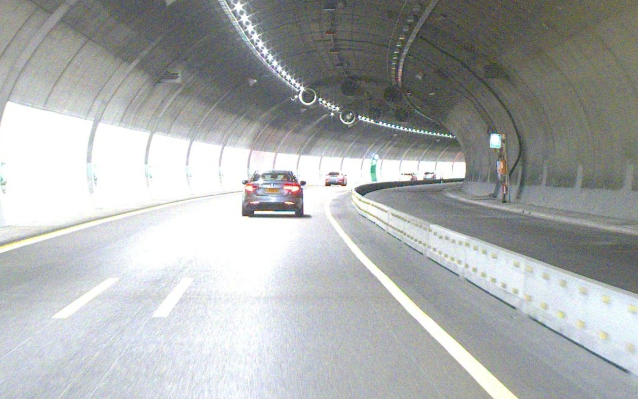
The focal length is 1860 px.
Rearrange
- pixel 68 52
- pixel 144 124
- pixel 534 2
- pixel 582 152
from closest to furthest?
1. pixel 68 52
2. pixel 534 2
3. pixel 582 152
4. pixel 144 124

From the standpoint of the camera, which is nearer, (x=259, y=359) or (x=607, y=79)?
(x=259, y=359)

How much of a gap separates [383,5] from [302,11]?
3740mm

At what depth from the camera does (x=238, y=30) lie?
75772 mm

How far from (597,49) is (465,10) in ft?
43.7

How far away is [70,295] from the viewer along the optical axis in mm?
21245

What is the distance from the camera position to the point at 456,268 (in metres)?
26.9

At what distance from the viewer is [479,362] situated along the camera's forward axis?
14292 mm

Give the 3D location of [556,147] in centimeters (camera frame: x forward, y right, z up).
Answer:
(7574, 964, 211)

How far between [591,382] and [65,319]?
6569mm

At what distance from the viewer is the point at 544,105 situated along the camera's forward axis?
75.1m

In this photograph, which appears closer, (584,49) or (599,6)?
(599,6)

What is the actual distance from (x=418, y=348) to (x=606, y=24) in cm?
3668

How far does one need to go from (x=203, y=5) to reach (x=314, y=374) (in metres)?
48.4

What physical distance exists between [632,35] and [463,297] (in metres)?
29.3

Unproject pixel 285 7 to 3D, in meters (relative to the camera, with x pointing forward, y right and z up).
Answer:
(74.22, -1.35, 7.61)

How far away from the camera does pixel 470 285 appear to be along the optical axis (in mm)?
23328

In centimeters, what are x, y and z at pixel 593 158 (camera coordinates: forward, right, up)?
(6517, 959, 143)

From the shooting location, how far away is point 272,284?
77.1 feet

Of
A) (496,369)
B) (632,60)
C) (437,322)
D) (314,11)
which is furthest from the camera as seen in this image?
(314,11)

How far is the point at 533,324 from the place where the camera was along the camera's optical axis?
17.7m

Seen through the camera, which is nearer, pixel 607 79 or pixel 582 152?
pixel 607 79

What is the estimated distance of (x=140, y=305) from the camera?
64.4 ft
